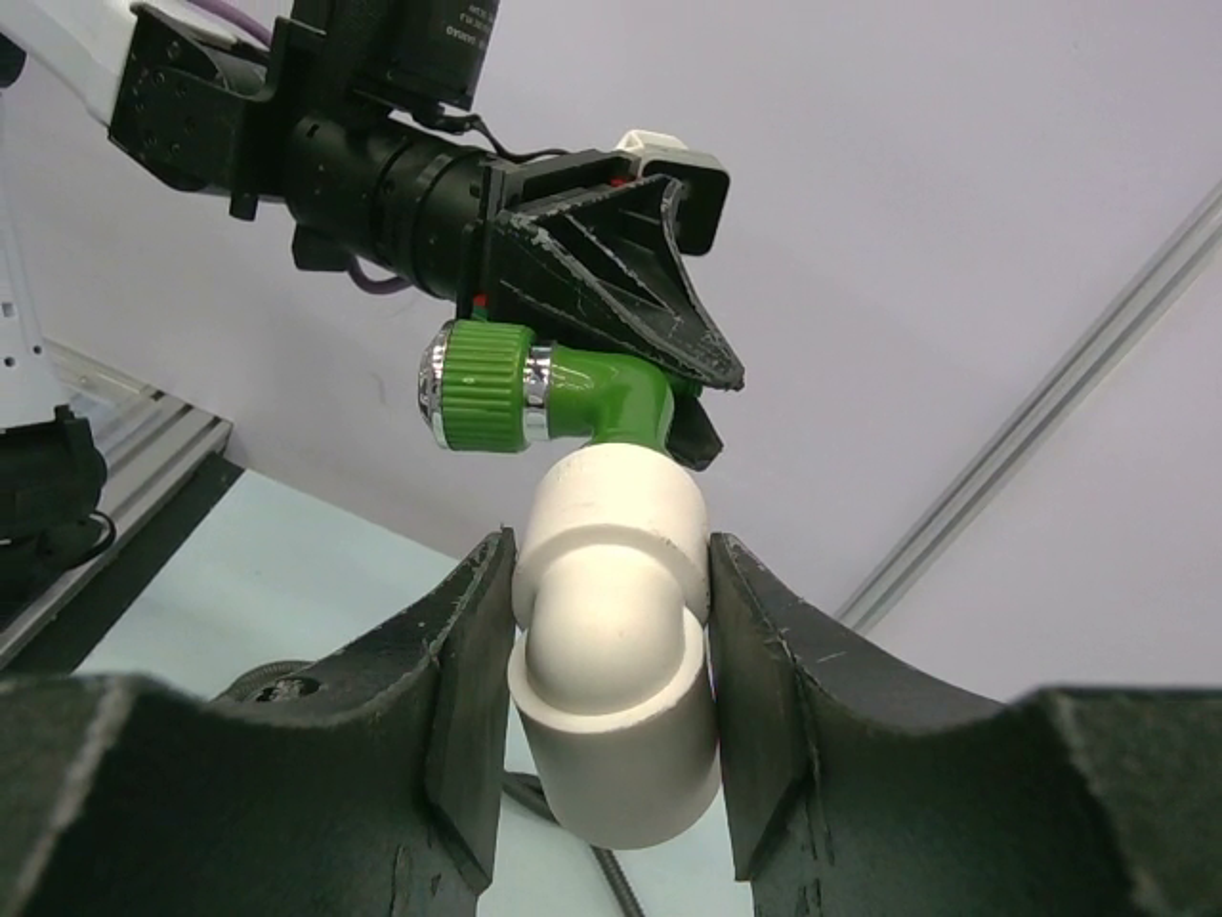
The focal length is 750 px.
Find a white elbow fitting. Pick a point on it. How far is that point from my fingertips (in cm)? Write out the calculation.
Where the fingertips would meet: pixel (613, 547), depth ≈ 14.9 cm
White elbow fitting: pixel (608, 667), depth ≈ 11.9 cm
Ahead = object depth - fingertip depth = 11.9 - 14.9 = -3.0 cm
Right of the fingertips ≈ -0.1 cm
Down from the fingertips ≈ 1.6 cm
Total distance = √(ahead² + right² + down²) = √((-3.0)² + (-0.1)² + 1.6²) = 3.4 cm
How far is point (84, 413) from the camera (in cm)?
67.2
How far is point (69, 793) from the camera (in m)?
0.033
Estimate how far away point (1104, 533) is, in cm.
66.3
